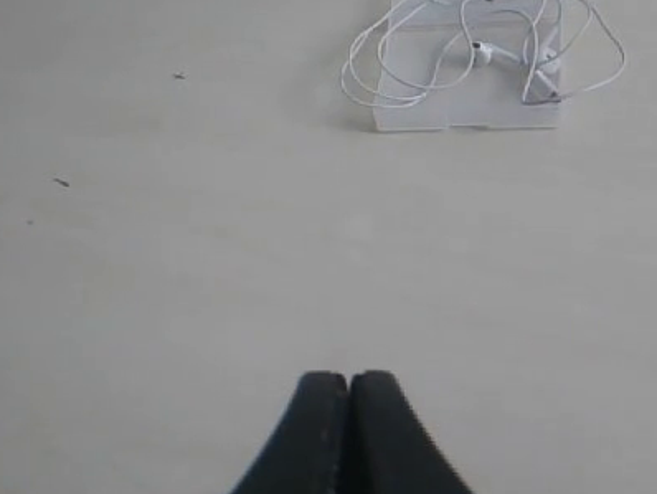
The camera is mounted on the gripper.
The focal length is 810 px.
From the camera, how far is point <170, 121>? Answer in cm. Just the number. 53
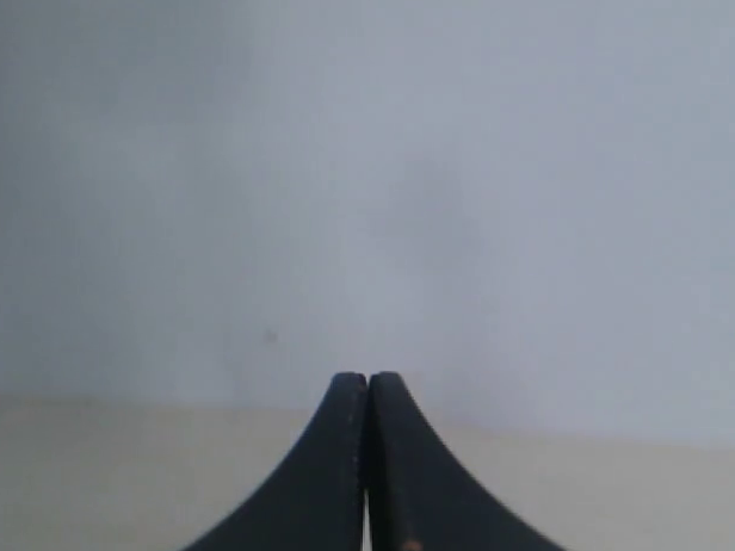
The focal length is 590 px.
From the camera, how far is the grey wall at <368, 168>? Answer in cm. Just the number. 74
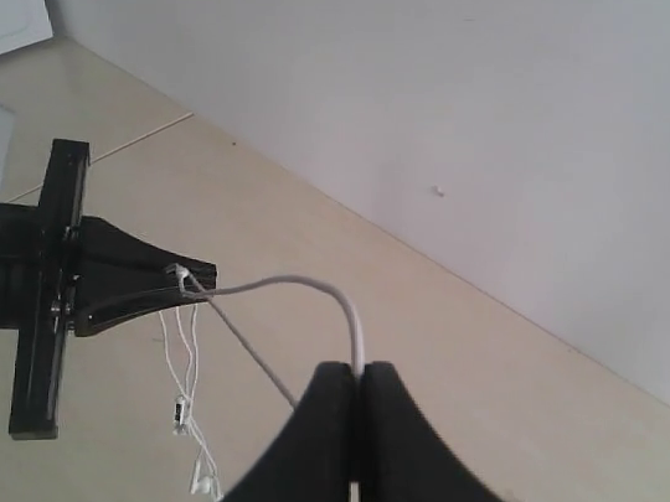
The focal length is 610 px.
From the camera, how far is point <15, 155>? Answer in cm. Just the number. 101
